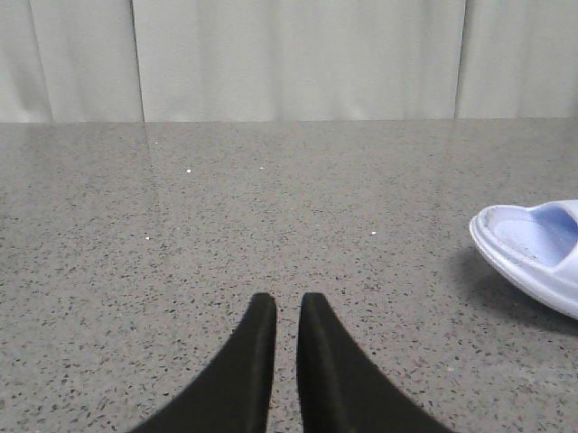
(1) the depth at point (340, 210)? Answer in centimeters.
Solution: 35.5 centimeters
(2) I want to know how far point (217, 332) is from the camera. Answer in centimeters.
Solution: 22.8 centimeters
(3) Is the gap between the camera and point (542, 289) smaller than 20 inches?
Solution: yep
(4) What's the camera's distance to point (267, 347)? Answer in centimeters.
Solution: 8.6 centimeters
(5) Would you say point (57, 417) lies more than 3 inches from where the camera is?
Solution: yep
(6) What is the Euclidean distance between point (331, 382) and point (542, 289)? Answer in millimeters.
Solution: 188 millimeters
